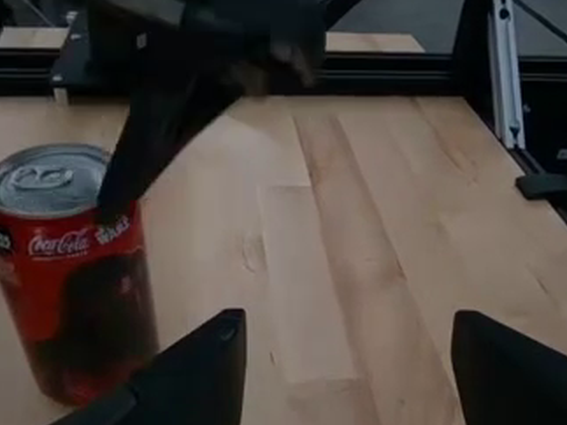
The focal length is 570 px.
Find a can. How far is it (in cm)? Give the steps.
Location: (71, 260)
Edges: (5, 295), (143, 243)
Size in the image = √((143 − 5)² + (295 − 243)²) = 147 px
Real size ≈ 6.0 cm
Depth = focal length × real size ÷ size in the image = 570 × 6.0 ÷ 147 = 23.3 cm
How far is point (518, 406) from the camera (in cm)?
8.0
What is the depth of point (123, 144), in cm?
20.0
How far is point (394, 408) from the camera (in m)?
0.303
